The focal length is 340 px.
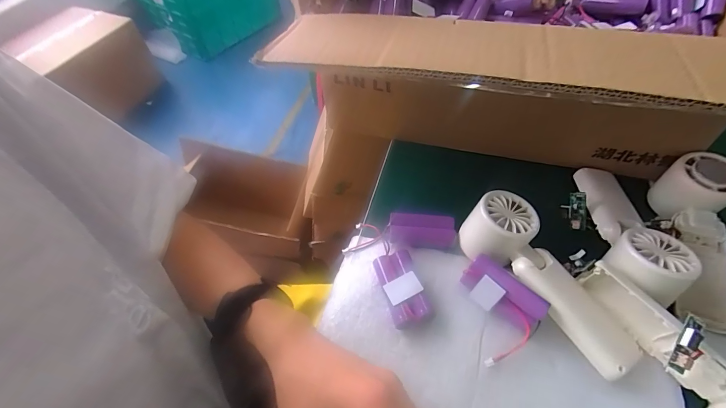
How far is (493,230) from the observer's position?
29.1 centimetres

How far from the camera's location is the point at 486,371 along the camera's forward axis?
269mm

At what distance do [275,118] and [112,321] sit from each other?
1761 mm

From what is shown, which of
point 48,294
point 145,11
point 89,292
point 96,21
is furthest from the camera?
point 145,11

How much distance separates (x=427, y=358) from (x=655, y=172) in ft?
1.053

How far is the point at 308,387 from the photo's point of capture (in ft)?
0.697

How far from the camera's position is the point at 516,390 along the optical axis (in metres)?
0.261

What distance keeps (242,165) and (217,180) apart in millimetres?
107

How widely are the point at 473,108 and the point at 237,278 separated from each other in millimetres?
285

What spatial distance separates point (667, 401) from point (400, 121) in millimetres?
348

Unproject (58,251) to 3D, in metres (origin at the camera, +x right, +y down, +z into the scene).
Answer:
(-0.171, 0.027, 0.191)

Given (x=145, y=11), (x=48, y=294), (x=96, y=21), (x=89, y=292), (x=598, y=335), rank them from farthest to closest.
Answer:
(x=145, y=11) → (x=96, y=21) → (x=598, y=335) → (x=89, y=292) → (x=48, y=294)

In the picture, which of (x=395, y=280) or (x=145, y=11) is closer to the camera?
(x=395, y=280)

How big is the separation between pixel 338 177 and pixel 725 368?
1.822 ft

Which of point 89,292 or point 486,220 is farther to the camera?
point 486,220

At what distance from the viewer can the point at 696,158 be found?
13.18 inches

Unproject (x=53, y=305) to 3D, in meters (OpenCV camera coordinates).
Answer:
(-0.164, 0.054, 0.181)

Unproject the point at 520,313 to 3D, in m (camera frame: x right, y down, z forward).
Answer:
(0.127, 0.089, 0.276)

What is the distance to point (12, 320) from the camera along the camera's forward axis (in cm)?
16.3

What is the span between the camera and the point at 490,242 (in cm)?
30.3

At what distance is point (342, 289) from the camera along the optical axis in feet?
1.057

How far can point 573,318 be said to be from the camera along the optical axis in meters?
0.268

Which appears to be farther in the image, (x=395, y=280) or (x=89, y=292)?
(x=395, y=280)
